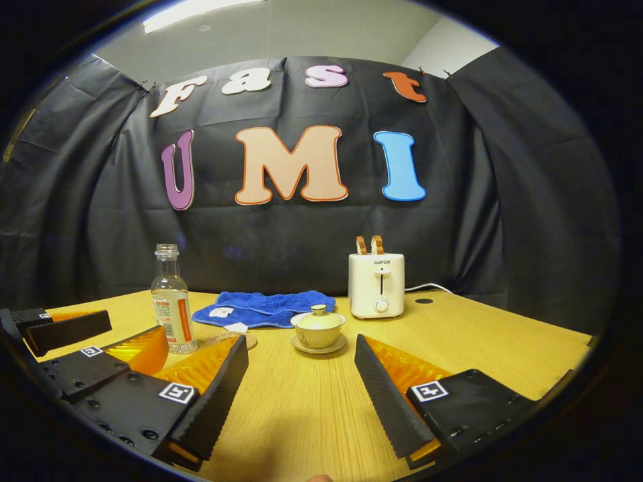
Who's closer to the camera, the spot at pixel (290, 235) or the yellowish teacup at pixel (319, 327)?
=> yellowish teacup at pixel (319, 327)
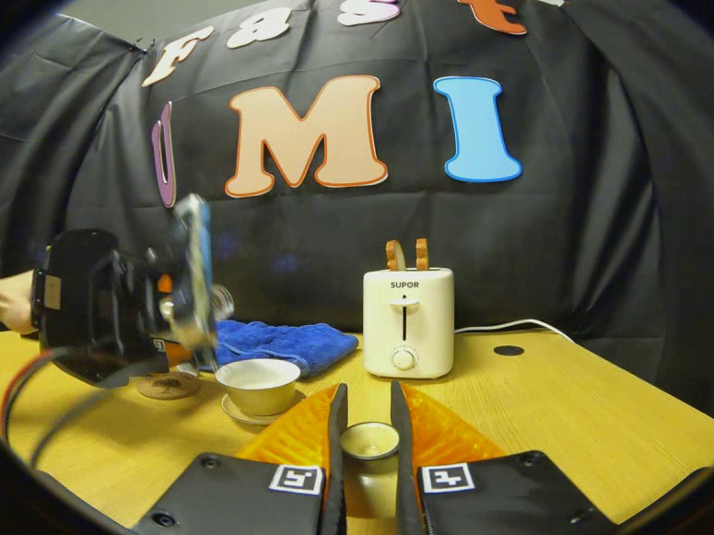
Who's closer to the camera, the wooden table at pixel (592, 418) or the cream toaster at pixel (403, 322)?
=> wooden table
